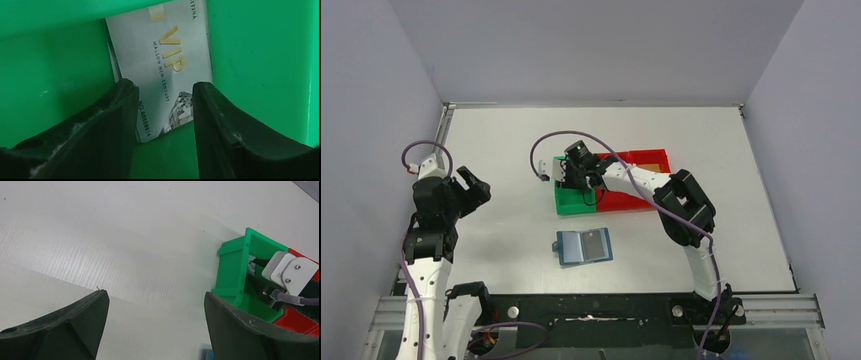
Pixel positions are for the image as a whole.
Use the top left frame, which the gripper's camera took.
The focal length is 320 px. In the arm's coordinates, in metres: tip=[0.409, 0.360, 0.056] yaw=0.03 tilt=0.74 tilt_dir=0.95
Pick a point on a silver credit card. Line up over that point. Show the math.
Silver credit card: at (164, 59)
Where the gripper would land: (143, 67)
Error right in the picture ≈ 0.012 m
Error up in the picture ≈ 0.003 m
Picture right, in the arm's axes = (cos(yaw), sin(yaw)) = (cos(0.03), sin(0.03)) = (1.000, 0.030)
Picture up, in the arm's axes = (-sin(yaw), cos(yaw)) = (-0.030, 1.000)
Move = error right × picture right + error up × picture up = 0.012 × (1.000, 0.030) + 0.003 × (-0.030, 1.000) = (0.012, 0.003) m
Goal = tip + move = (0.409, 0.360) + (0.012, 0.003) = (0.421, 0.363) m
Length of the move = √(0.012² + 0.003²) = 0.012 m
Lined up before the move (within 0.02 m)? 0.012 < 0.02, so yes
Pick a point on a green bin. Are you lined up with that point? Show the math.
Green bin: at (269, 15)
Where the gripper would land: (143, 67)
Error right in the picture ≈ 0.035 m
Error up in the picture ≈ 0.034 m
Picture right, in the arm's axes = (cos(yaw), sin(yaw)) = (cos(0.03), sin(0.03)) = (1.000, 0.030)
Picture up, in the arm's axes = (-sin(yaw), cos(yaw)) = (-0.030, 1.000)
Move = error right × picture right + error up × picture up = 0.035 × (1.000, 0.030) + 0.034 × (-0.030, 1.000) = (0.034, 0.035) m
Goal = tip + move = (0.409, 0.360) + (0.034, 0.035) = (0.443, 0.395) m
Length of the move = √(0.034² + 0.035²) = 0.049 m
Lined up (within 0.02 m)? 0.049 ≥ 0.02, so no
